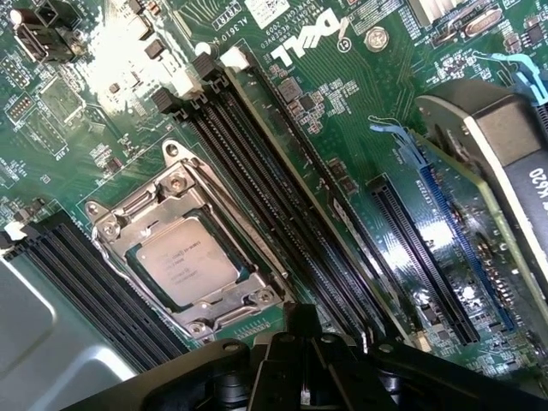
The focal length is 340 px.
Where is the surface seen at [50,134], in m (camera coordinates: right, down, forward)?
(-0.105, -0.035, 0.157)

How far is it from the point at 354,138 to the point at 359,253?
0.169 feet

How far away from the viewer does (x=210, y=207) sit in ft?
0.498

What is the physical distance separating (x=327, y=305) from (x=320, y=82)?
10.3cm

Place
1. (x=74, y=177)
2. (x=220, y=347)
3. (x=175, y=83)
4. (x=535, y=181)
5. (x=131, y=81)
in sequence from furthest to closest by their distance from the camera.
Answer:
(x=74, y=177) > (x=131, y=81) > (x=175, y=83) > (x=220, y=347) > (x=535, y=181)

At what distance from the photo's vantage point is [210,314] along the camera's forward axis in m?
0.176

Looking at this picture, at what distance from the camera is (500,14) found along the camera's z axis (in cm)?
11.0

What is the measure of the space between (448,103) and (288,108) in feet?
0.229

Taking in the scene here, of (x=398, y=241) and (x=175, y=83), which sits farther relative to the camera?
(x=398, y=241)

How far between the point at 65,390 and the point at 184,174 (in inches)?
5.46

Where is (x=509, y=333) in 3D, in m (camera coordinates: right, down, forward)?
(0.113, 0.060, 0.160)

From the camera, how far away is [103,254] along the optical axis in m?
0.176

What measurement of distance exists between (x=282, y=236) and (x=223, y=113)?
0.194 feet

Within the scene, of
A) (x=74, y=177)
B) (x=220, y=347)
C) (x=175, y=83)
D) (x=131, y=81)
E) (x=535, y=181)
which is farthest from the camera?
(x=74, y=177)

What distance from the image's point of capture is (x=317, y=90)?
0.131 meters

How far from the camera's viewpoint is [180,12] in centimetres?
12.7

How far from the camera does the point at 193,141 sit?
14.7 centimetres

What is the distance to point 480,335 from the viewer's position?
0.536ft

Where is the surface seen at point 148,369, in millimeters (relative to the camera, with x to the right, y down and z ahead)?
(-78, 100, 209)

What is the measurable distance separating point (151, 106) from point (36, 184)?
0.079 m

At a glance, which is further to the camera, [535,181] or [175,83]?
[175,83]

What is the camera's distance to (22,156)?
0.539 ft
